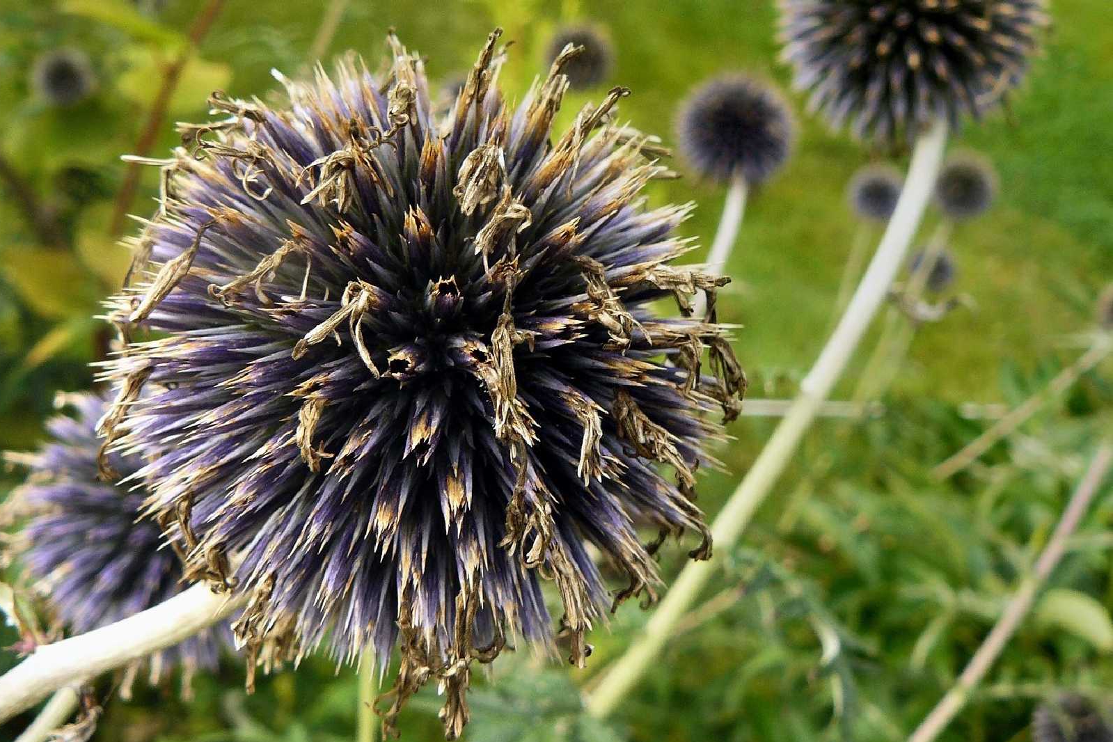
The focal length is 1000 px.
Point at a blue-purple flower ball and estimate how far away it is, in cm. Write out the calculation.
Position in the image: (419, 367)
Endpoints: (285, 83), (573, 661)
Size in the image = √((573 − 285)² + (661 − 83)²) = 646 px
Physical size ≈ 4.4 cm
Distance = focal length × physical size / size in the image = 1000 × 4.4 / 646 = 6.8 cm
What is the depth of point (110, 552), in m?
0.088
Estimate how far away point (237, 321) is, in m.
0.069
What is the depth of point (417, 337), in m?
0.068
